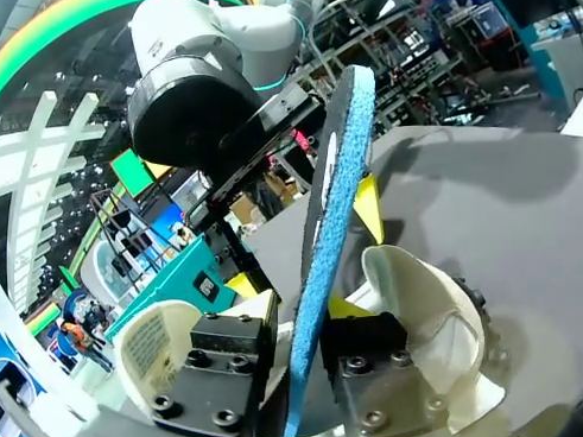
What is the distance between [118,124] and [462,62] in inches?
299.11

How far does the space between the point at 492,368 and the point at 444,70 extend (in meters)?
2.681

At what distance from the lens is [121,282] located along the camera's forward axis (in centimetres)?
526.7

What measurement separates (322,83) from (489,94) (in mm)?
2070

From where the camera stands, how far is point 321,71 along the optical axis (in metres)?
1.974

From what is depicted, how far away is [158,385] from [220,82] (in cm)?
16.8

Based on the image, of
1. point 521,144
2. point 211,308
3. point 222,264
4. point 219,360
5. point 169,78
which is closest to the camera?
point 219,360

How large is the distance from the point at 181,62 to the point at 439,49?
2.818 metres

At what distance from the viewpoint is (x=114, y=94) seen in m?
4.455

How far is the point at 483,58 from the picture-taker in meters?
2.634

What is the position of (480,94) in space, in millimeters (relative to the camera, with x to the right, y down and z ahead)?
(2036, -1320, 1903)

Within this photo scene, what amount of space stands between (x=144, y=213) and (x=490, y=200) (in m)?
8.368

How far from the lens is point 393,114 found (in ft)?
6.860

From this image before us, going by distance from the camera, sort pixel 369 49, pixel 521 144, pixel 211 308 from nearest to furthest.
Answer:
1. pixel 521 144
2. pixel 211 308
3. pixel 369 49

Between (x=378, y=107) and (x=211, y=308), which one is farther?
(x=378, y=107)

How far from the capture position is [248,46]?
24.2 cm

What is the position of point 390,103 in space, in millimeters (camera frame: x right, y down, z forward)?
(895, -1045, 2007)

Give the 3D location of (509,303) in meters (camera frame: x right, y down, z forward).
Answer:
(0.155, 0.066, 0.122)

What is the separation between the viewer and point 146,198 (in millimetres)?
7112

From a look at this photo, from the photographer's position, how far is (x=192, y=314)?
13.4 centimetres

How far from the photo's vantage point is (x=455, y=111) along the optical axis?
218.1cm

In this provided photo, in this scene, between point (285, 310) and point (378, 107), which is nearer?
point (285, 310)

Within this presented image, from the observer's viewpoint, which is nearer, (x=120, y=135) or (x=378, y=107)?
(x=378, y=107)
